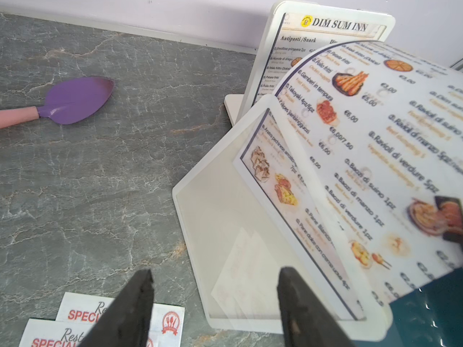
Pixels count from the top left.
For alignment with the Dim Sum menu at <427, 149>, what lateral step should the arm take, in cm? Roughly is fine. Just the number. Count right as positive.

12

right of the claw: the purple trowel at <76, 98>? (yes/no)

no

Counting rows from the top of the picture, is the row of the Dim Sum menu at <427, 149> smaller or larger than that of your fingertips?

smaller

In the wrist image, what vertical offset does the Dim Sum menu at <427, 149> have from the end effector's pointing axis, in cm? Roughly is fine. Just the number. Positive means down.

-3

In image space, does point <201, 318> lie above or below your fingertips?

below

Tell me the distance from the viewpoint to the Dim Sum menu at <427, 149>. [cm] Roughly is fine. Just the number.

13

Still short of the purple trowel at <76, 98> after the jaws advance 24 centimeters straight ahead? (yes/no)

yes

